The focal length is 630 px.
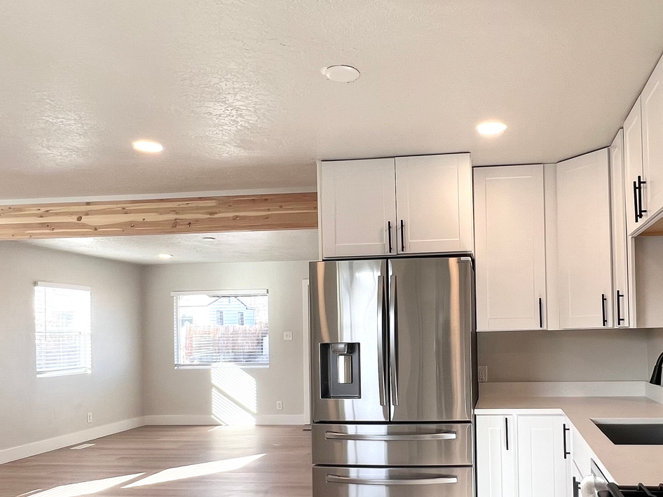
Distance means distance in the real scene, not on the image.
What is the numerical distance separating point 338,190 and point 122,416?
666 cm

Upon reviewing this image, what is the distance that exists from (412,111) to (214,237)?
4380 millimetres

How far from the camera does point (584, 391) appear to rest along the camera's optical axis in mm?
3736

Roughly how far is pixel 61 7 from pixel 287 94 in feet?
2.91

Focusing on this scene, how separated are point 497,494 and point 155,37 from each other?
2704 millimetres

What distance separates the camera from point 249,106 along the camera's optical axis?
3.00 m

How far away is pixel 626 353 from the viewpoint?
369 centimetres

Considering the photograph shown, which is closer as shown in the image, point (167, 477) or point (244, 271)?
point (167, 477)

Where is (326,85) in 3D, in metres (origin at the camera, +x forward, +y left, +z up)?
(2.72, -0.01, 0.65)

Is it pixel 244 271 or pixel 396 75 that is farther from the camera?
pixel 244 271

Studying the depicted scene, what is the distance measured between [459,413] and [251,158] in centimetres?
190

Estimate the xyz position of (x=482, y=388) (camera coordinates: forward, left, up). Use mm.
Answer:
(4009, -1019, -944)

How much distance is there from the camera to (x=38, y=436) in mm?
7654

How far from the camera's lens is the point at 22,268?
24.9 feet

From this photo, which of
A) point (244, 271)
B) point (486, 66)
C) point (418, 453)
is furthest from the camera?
point (244, 271)

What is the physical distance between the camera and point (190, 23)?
7.45ft

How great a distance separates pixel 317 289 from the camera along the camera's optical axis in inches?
140

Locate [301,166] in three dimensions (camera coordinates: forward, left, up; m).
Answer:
(4.05, 0.14, 0.48)

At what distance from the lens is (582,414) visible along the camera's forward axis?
9.78 feet

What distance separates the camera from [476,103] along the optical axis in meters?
2.84

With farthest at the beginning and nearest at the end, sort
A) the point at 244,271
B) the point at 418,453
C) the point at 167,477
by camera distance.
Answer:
1. the point at 244,271
2. the point at 167,477
3. the point at 418,453

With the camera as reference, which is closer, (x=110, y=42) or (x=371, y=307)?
(x=110, y=42)

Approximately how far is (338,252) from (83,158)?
4.97 ft
